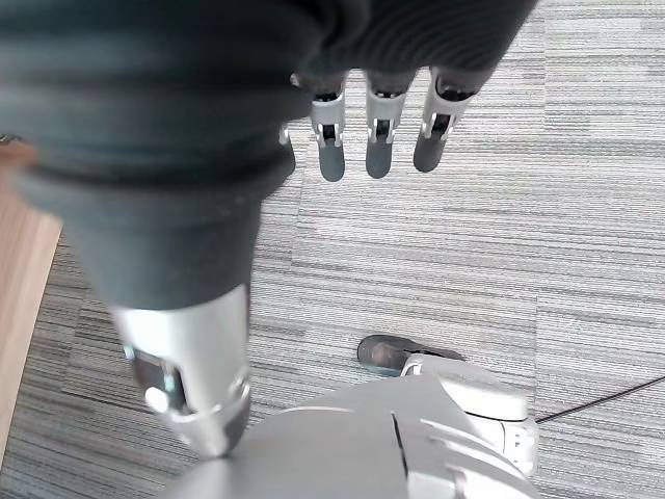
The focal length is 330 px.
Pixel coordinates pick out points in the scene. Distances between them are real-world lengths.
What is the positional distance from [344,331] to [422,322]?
129 millimetres

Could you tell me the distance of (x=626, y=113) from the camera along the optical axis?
0.533 m

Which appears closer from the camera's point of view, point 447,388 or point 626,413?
point 447,388

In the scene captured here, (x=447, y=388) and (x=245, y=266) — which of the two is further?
(x=447, y=388)

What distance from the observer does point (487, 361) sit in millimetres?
511

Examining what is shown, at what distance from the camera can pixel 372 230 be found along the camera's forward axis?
58.0cm

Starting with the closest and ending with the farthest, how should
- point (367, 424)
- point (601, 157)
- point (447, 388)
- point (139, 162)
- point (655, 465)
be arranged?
1. point (139, 162)
2. point (367, 424)
3. point (447, 388)
4. point (655, 465)
5. point (601, 157)

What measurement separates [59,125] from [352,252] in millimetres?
545

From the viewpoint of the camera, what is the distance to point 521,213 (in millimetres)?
540

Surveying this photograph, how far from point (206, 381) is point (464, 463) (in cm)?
7.3

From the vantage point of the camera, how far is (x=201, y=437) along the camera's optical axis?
0.079m

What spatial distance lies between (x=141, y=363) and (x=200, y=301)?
0.79 inches

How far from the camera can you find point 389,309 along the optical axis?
1.810 ft

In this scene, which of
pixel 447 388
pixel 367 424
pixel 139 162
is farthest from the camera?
pixel 447 388

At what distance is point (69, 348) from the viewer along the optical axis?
64.3cm

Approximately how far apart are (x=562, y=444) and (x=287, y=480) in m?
0.579

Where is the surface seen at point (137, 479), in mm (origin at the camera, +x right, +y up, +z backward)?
(-313, -374, -574)

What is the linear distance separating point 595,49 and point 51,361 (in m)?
1.152

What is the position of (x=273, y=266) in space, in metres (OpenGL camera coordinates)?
(-0.079, -0.002, -0.601)

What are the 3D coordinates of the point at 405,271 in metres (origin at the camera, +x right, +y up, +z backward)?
(0.151, -0.011, -0.557)

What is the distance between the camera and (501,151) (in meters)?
0.562

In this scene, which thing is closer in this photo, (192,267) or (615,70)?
(192,267)

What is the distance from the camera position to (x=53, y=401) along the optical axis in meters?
0.631
